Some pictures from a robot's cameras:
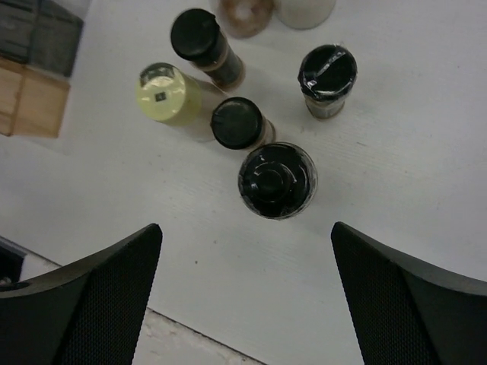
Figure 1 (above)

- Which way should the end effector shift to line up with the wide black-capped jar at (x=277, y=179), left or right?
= right
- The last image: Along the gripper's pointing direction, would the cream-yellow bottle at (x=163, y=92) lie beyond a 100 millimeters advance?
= Yes.
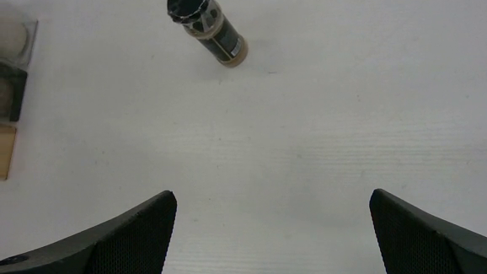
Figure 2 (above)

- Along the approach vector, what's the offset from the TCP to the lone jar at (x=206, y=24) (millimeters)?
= 195
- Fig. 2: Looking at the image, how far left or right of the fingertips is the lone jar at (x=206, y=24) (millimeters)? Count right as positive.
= -61
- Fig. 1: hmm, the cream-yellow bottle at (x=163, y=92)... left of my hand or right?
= left
